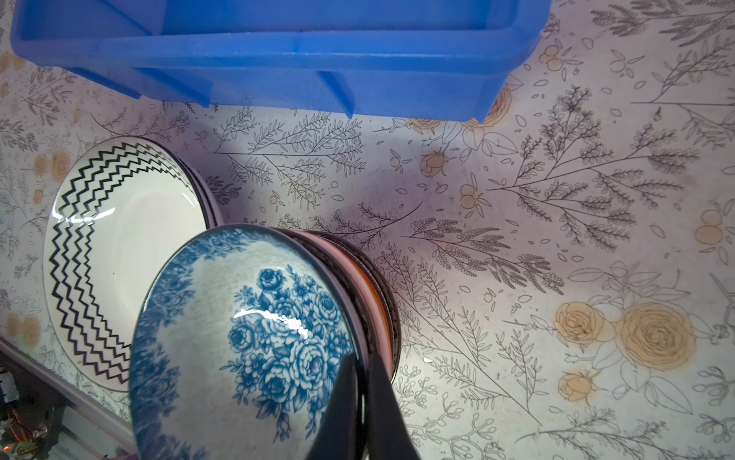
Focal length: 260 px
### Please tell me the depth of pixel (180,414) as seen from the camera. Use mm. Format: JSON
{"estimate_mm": 124}

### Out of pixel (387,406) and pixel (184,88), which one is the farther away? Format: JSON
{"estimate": "pixel (184,88)"}

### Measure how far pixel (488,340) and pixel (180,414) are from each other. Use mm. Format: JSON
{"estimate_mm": 190}

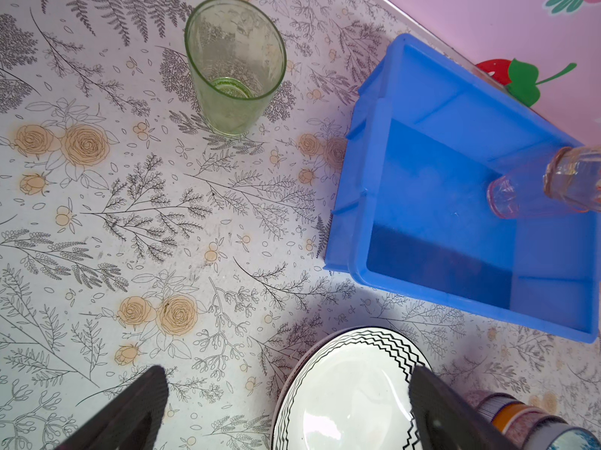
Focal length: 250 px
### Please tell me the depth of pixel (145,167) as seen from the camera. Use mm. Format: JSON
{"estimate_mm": 261}

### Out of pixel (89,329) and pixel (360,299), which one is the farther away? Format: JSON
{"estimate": "pixel (360,299)"}

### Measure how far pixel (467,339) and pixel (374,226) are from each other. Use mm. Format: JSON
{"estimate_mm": 226}

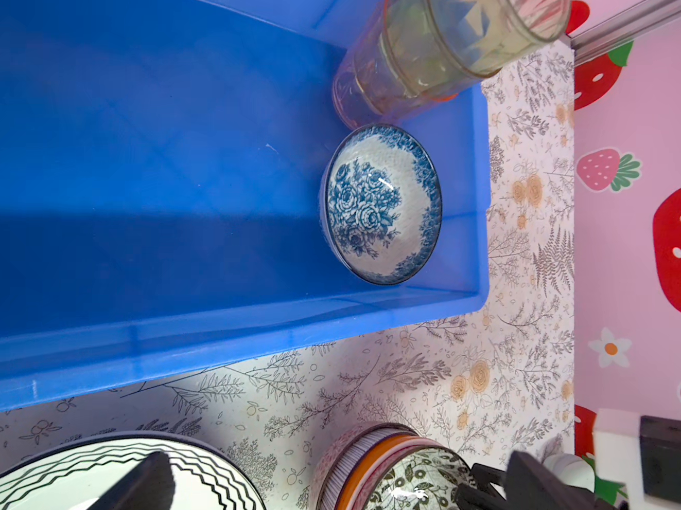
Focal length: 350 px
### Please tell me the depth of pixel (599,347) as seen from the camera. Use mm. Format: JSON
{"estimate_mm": 583}

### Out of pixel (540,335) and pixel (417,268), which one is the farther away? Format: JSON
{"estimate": "pixel (540,335)"}

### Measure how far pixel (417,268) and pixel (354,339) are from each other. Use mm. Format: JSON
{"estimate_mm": 94}

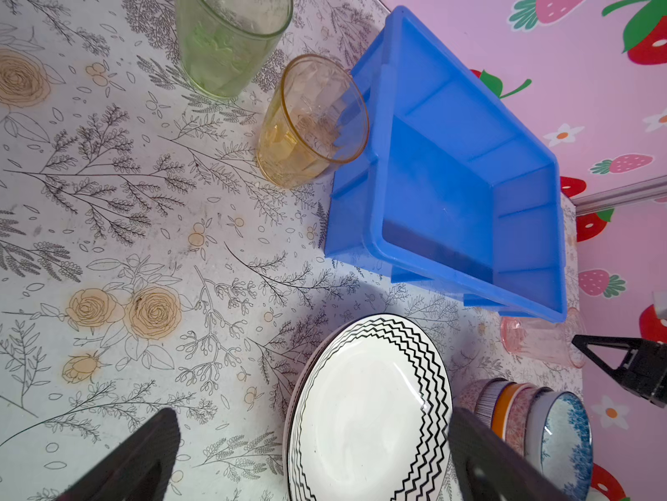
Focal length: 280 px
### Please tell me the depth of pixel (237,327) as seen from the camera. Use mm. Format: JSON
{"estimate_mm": 250}

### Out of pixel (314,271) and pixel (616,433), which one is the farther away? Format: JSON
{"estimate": "pixel (616,433)"}

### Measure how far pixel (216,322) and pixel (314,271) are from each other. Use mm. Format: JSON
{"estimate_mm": 112}

